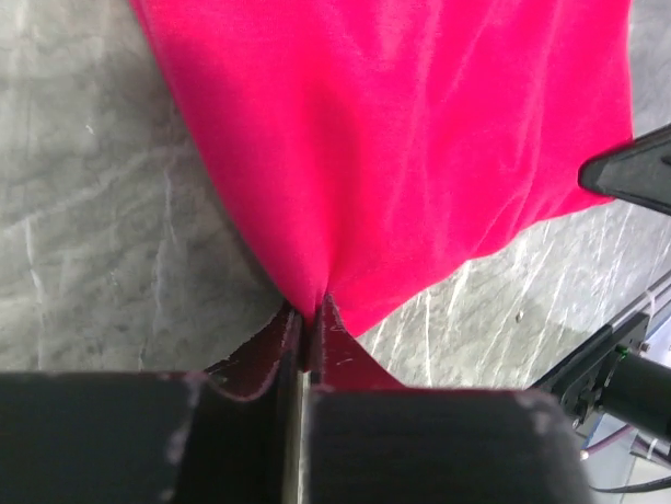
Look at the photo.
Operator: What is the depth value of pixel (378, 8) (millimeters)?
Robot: 132 millimeters
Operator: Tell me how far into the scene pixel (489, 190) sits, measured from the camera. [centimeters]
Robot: 18.7 centimeters
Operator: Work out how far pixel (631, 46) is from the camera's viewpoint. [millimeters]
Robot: 271 millimeters
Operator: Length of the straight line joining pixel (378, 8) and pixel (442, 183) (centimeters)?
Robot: 6.9 centimeters
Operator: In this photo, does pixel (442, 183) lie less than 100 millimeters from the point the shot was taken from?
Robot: no
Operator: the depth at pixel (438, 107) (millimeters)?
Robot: 163 millimeters
